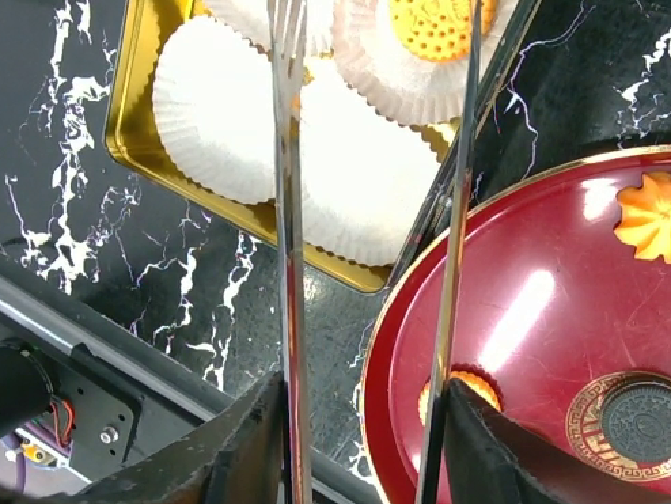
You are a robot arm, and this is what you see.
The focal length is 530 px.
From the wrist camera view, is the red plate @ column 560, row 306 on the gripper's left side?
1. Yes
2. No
2. No
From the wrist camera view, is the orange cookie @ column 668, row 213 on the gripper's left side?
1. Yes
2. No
2. No
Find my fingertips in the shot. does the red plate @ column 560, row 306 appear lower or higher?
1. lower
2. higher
2. higher
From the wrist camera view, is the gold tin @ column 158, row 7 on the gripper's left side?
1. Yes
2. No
1. Yes
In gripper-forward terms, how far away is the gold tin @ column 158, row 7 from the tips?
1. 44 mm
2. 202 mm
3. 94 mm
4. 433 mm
2. 202 mm
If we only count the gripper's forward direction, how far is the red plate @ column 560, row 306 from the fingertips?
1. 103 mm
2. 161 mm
1. 103 mm
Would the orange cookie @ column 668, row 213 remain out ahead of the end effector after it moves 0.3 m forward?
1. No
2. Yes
1. No
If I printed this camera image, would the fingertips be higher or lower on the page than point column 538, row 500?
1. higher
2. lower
1. higher
